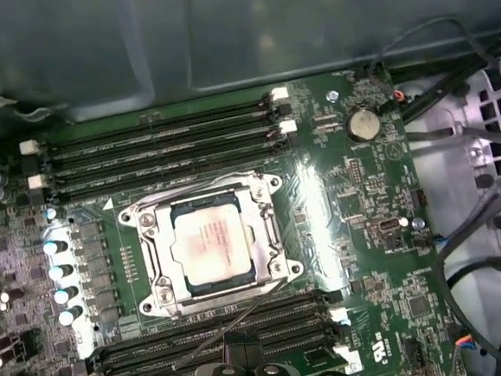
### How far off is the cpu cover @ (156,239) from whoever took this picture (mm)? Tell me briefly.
Relative to the camera, the cpu cover @ (156,239) sits at a depth of 205 millimeters.

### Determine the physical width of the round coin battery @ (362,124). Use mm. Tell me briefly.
The breadth of the round coin battery @ (362,124) is about 23 millimeters.

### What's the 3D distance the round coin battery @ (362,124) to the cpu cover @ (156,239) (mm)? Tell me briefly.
The distance from the round coin battery @ (362,124) to the cpu cover @ (156,239) is 149 millimeters.

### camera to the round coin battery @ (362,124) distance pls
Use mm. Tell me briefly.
The round coin battery @ (362,124) is at a depth of 220 millimeters.

